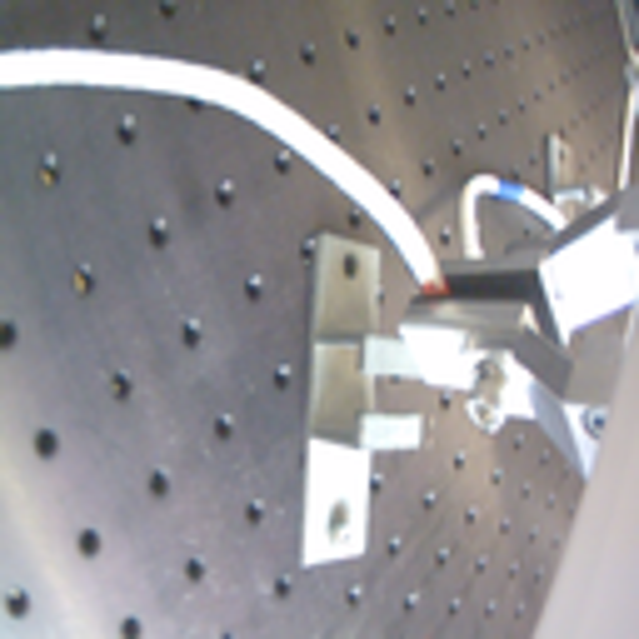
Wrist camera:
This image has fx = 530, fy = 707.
How far does the camera sit from the spot at pixel 611,42? In inches, please. -> Roughly 15.4 in.
Estimate how far from the lens the spot at pixel 421,192 is. In inches, please. -> Its depth is about 8.7 in.
what's the real distance the spot at pixel 481,471 to the spot at pixel 541,207
In inches, please. -> About 4.0 in, straight-line.
